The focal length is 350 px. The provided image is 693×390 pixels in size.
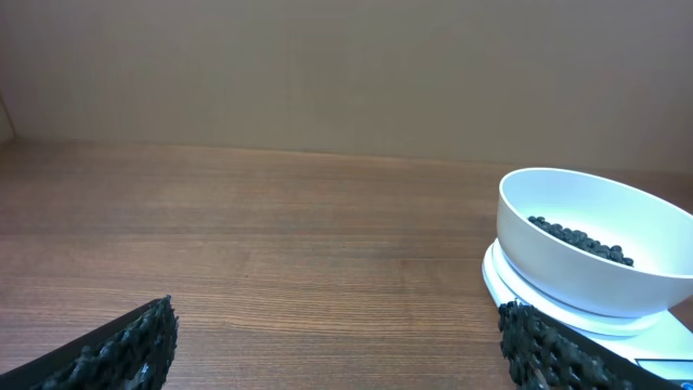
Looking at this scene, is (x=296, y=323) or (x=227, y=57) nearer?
(x=296, y=323)

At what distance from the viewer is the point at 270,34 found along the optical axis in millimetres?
529

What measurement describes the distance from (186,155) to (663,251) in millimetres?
616

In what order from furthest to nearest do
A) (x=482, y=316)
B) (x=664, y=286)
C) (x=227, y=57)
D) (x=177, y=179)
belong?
(x=227, y=57)
(x=177, y=179)
(x=482, y=316)
(x=664, y=286)

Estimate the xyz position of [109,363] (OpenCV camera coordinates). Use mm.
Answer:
(-48, 34, 70)

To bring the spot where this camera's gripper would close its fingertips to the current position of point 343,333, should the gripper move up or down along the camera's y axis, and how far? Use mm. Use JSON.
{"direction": "down", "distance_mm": 82}

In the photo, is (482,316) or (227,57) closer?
(482,316)

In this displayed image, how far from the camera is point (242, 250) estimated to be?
37.7 centimetres

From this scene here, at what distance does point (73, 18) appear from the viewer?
0.511 meters

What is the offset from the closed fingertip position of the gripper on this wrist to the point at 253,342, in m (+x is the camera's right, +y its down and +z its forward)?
(-0.074, 0.084, 0.185)

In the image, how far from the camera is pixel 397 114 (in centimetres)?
59.4

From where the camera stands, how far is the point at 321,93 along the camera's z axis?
0.574m

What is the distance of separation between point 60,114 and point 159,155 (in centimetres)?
19.2

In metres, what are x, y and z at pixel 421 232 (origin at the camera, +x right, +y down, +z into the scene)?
(0.091, 0.045, 0.432)

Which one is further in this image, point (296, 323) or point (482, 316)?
point (482, 316)

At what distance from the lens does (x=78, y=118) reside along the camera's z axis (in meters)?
0.583

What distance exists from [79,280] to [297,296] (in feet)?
0.663

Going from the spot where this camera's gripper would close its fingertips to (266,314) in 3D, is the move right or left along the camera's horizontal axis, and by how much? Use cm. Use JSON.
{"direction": "left", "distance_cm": 6.9}

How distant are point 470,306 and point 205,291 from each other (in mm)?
248

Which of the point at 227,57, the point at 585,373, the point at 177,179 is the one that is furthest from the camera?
the point at 227,57

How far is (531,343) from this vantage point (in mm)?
86

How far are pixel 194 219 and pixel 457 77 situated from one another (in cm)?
44.7

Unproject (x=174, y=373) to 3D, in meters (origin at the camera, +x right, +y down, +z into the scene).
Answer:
(-0.125, 0.129, 0.253)

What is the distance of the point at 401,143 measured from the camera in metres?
0.620

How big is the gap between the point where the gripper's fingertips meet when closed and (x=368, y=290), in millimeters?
253

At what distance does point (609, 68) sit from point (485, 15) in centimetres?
23.0

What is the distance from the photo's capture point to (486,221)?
466 millimetres
